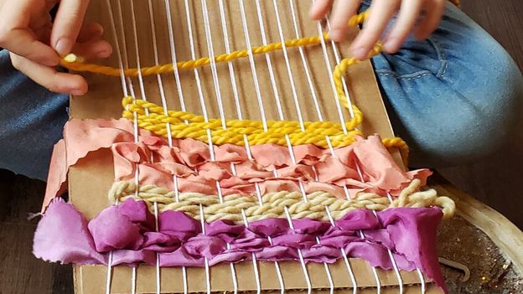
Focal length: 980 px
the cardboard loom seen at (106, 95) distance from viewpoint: 66.5 centimetres
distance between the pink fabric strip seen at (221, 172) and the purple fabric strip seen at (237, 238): 4.7 centimetres
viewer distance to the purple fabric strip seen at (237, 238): 61.0 centimetres
